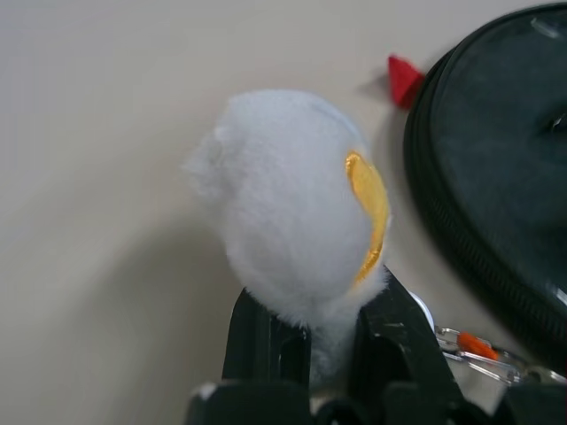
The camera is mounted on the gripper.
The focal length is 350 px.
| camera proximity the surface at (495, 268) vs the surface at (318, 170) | The surface at (318, 170). |
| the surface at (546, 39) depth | 0.17 m. |
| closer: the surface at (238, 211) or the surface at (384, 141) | The surface at (238, 211). |
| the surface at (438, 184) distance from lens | 0.13 m. |
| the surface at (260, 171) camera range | 0.06 m. |
